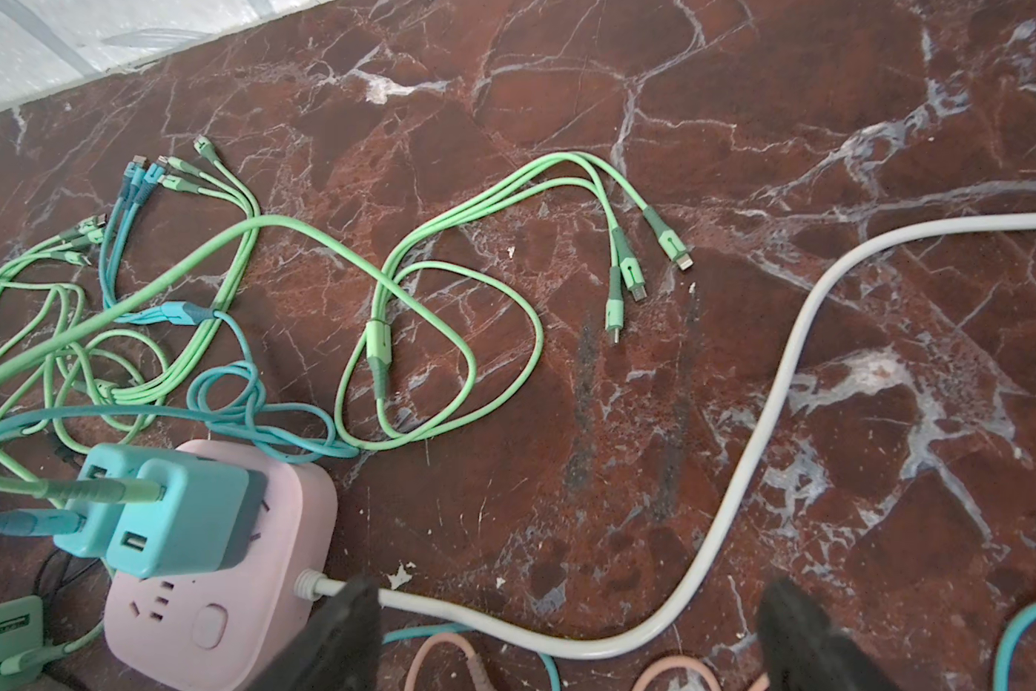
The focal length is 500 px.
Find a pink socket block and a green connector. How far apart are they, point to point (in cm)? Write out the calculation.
Pink socket block: at (203, 629), depth ≈ 22.7 cm
Green connector: at (628, 261), depth ≈ 25.9 cm
Gap in the image plane ≈ 25.2 cm
Depth gap = 25.9 - 22.7 = 3.2 cm
Distance = sqrt(gap in the image plane^2 + depth gap^2) = sqrt(25.2^2 + 3.2^2) = 25.4 cm
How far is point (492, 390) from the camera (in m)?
0.263
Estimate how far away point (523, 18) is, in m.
0.344
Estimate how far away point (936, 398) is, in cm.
21.2
